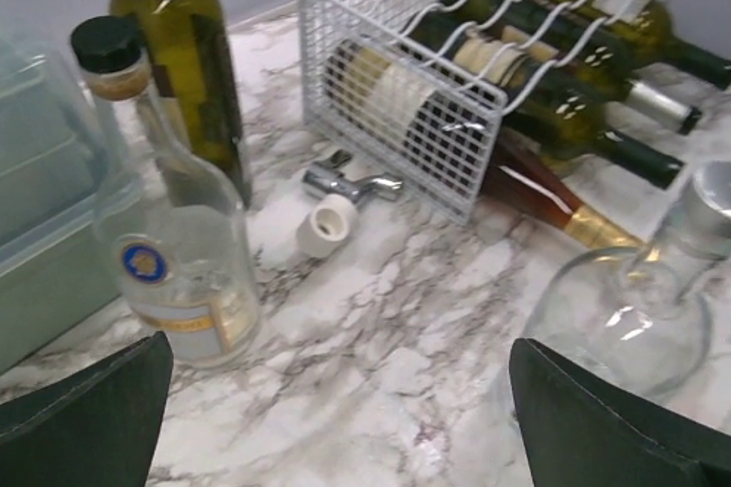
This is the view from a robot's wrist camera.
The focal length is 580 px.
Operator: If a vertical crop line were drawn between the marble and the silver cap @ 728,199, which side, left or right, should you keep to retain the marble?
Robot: Left
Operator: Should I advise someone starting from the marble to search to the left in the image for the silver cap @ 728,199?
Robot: No
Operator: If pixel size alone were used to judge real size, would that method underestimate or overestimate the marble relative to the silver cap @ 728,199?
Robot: Underestimate
